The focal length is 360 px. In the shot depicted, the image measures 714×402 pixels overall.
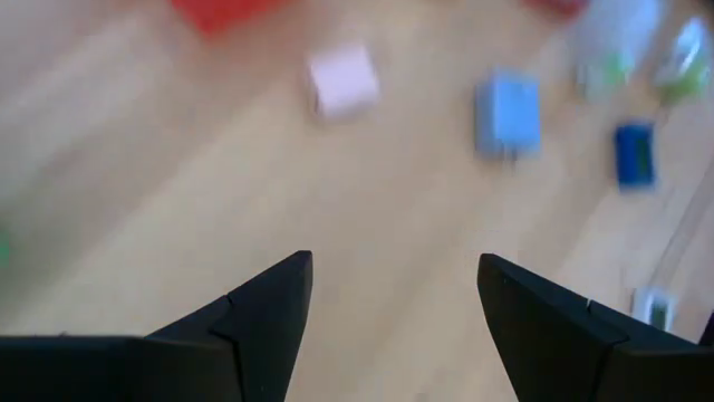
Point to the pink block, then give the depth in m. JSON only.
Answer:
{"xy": [343, 82], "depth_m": 0.244}

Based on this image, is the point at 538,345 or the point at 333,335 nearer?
the point at 538,345

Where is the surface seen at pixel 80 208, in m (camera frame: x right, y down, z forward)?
(-0.167, 0.002, 0.213)

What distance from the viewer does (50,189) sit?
0.21 m

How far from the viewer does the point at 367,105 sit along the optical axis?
0.28 metres

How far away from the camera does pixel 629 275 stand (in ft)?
1.14

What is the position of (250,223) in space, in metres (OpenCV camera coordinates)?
(-0.074, 0.013, 0.243)

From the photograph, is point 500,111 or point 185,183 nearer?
point 185,183

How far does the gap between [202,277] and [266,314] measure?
0.597 ft

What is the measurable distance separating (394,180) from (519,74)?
0.16 meters

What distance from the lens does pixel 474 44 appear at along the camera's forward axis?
312 millimetres

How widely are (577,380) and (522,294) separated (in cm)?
2.0

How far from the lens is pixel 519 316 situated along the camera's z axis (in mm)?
82

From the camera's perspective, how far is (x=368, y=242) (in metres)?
0.27

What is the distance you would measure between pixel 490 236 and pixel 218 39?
254 millimetres

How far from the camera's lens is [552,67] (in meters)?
0.34

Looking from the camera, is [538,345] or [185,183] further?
[185,183]

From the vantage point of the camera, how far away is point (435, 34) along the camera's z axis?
30.1 centimetres
